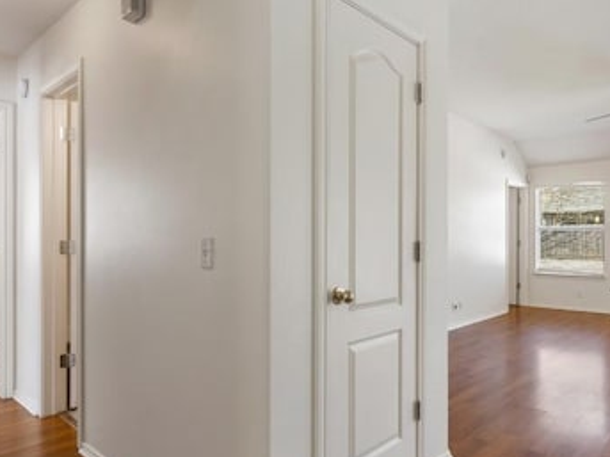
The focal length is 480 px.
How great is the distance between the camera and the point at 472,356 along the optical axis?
15.0ft

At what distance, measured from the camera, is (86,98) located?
2.80m

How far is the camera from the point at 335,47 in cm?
184

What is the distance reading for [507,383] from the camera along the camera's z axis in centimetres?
370

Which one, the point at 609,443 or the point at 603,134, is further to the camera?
the point at 603,134

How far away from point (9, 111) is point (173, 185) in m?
2.39

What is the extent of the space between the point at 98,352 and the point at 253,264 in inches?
56.3

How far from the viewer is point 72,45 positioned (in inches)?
118

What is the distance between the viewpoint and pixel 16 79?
376cm

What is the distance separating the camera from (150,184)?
7.27ft

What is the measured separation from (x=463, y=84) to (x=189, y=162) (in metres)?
4.01

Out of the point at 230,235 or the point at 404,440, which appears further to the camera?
the point at 404,440

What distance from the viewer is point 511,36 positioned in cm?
374

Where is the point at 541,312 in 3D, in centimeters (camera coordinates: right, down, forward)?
(382, 134, 720)

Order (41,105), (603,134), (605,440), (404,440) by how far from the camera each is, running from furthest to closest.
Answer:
(603,134)
(41,105)
(605,440)
(404,440)

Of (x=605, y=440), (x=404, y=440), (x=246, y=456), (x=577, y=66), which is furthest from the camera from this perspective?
(x=577, y=66)

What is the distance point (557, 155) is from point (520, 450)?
20.4 feet

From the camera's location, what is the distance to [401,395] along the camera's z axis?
2123 millimetres

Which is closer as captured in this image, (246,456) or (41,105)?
(246,456)

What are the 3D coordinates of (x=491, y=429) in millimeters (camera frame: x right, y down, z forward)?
(1166, 1243, 2798)

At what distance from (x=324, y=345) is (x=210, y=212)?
0.66 metres

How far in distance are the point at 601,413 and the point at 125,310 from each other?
303 cm

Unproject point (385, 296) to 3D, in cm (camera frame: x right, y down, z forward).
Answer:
(36, 30, 205)
